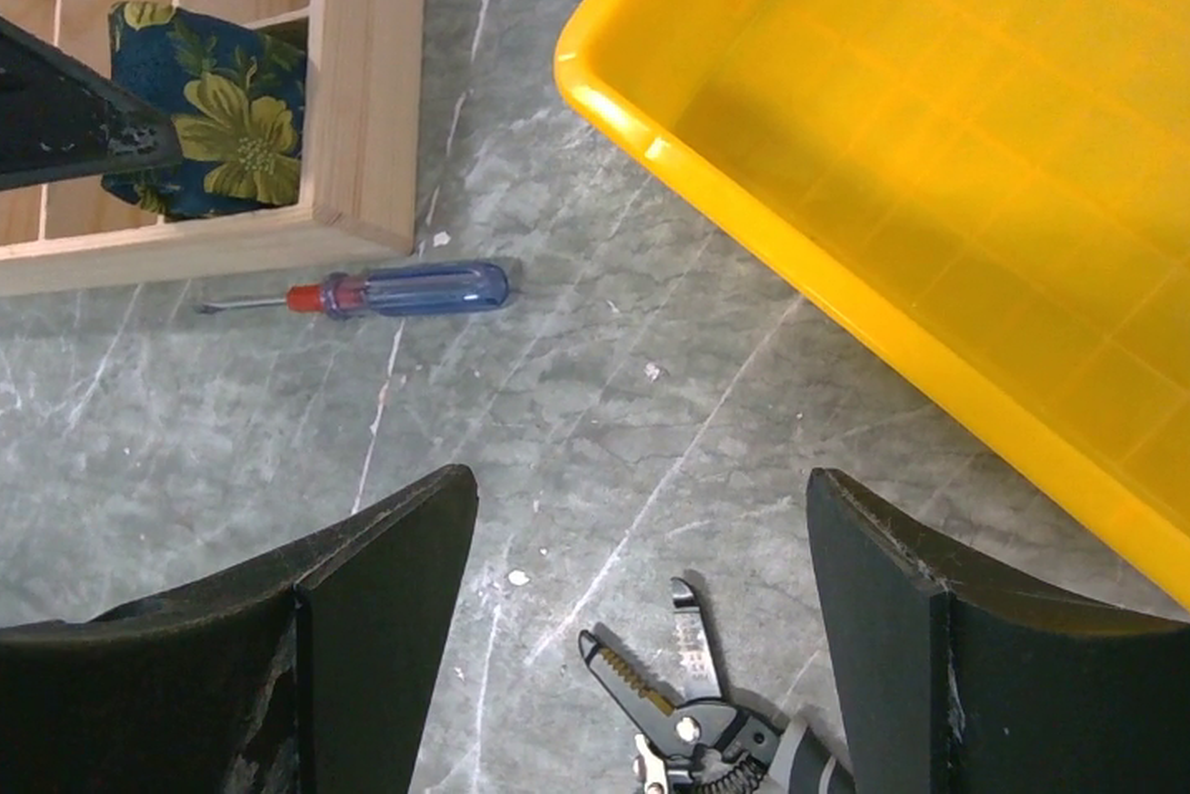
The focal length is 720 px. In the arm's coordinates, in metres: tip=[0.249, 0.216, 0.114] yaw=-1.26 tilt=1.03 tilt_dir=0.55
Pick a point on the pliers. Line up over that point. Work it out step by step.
Pliers: at (700, 726)
Going straight down, the gripper lands at: (766, 479)
Error right in the picture: about -0.022 m
Error up in the picture: about -0.082 m
Picture right, in the arm's axes = (cos(yaw), sin(yaw)) = (cos(-1.26), sin(-1.26)) = (0.306, -0.952)
Picture up, in the arm's axes = (-sin(yaw), cos(yaw)) = (0.952, 0.306)
Move = error right * picture right + error up * picture up = -0.022 * (0.306, -0.952) + (-0.082) * (0.952, 0.306) = (-0.085, -0.004) m
Target = tip + move = (0.249, 0.216) + (-0.085, -0.004) = (0.164, 0.212) m
Distance to move = sqrt((-0.085)^2 + (-0.004)^2) = 0.085 m
Lined up already (within 0.02 m)? 0.085 >= 0.02, so no
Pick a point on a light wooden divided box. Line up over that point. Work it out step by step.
Light wooden divided box: at (52, 237)
Going straight down, the gripper lands at: (766, 479)
Error right in the picture: about -0.298 m
Error up in the picture: about 0.104 m
Picture right, in the arm's axes = (cos(yaw), sin(yaw)) = (cos(-1.26), sin(-1.26)) = (0.306, -0.952)
Picture up, in the arm's axes = (-sin(yaw), cos(yaw)) = (0.952, 0.306)
Move = error right * picture right + error up * picture up = -0.298 * (0.306, -0.952) + 0.104 * (0.952, 0.306) = (0.008, 0.316) m
Target = tip + move = (0.249, 0.216) + (0.008, 0.316) = (0.257, 0.532) m
Distance to move = sqrt(0.008^2 + 0.316^2) = 0.316 m
Lined up already (within 0.02 m)? 0.316 >= 0.02, so no
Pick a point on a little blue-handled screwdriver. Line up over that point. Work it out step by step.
Little blue-handled screwdriver: at (428, 289)
Going straight down, the gripper lands at: (766, 479)
Error right in the picture: about -0.128 m
Error up in the picture: about 0.074 m
Picture right, in the arm's axes = (cos(yaw), sin(yaw)) = (cos(-1.26), sin(-1.26)) = (0.306, -0.952)
Picture up, in the arm's axes = (-sin(yaw), cos(yaw)) = (0.952, 0.306)
Move = error right * picture right + error up * picture up = -0.128 * (0.306, -0.952) + 0.074 * (0.952, 0.306) = (0.031, 0.144) m
Target = tip + move = (0.249, 0.216) + (0.031, 0.144) = (0.280, 0.360) m
Distance to move = sqrt(0.031^2 + 0.144^2) = 0.147 m
Lined up already (within 0.02 m)? 0.147 >= 0.02, so no
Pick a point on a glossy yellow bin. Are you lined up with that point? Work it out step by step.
Glossy yellow bin: at (1038, 179)
Going straight down, the gripper lands at: (766, 479)
Error right in the picture: about 0.088 m
Error up in the picture: about 0.091 m
Picture right, in the arm's axes = (cos(yaw), sin(yaw)) = (cos(-1.26), sin(-1.26)) = (0.306, -0.952)
Picture up, in the arm's axes = (-sin(yaw), cos(yaw)) = (0.952, 0.306)
Move = error right * picture right + error up * picture up = 0.088 * (0.306, -0.952) + 0.091 * (0.952, 0.306) = (0.114, -0.056) m
Target = tip + move = (0.249, 0.216) + (0.114, -0.056) = (0.363, 0.160) m
Distance to move = sqrt(0.114^2 + (-0.056)^2) = 0.127 m
Lined up (within 0.02 m)? 0.127 >= 0.02, so no
